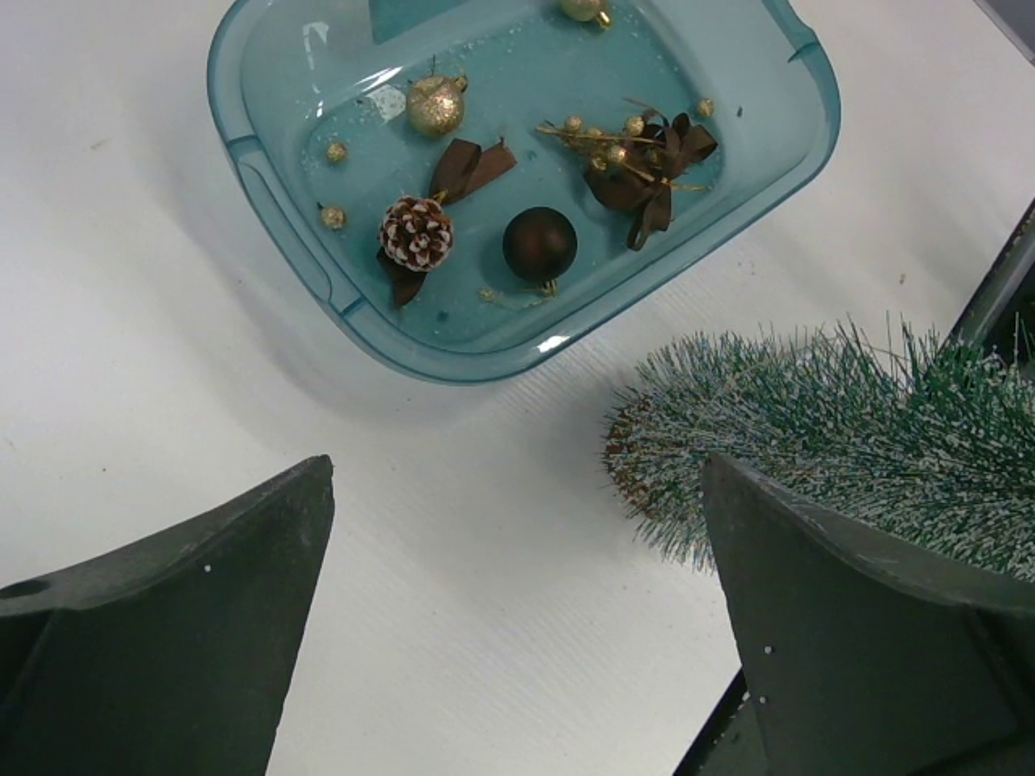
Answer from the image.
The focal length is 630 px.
After applying np.flipud to the image, which would appear higher, the small gold ball near (434,105) or the pinecone?
The pinecone.
If a scanner read this picture from top to bottom, which of the small gold ball near (434,105) or the dark brown ball near (539,243) would get scanned first?
The small gold ball.
